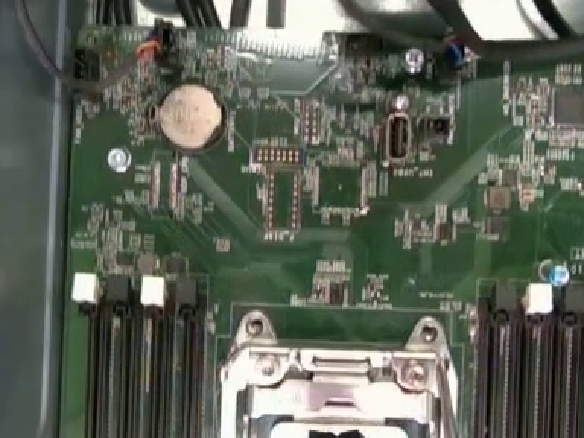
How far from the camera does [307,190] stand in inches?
7.68

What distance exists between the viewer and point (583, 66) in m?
0.19

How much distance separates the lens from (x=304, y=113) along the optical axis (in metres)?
0.20

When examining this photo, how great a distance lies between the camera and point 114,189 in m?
0.20

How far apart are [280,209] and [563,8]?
0.397 feet

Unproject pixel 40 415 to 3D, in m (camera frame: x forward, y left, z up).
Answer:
(0.191, 0.079, -0.062)

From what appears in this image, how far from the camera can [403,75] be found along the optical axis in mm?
194

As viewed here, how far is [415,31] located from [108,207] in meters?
0.12

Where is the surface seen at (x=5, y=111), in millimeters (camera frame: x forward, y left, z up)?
(161, 77, 29)

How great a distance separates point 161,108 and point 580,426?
0.542 feet

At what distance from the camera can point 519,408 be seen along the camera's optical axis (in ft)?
0.63

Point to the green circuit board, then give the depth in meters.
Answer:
(426, 213), 0.194 meters

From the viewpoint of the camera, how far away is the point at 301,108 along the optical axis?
0.640 ft

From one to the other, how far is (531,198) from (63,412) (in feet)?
0.55

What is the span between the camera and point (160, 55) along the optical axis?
0.601 feet
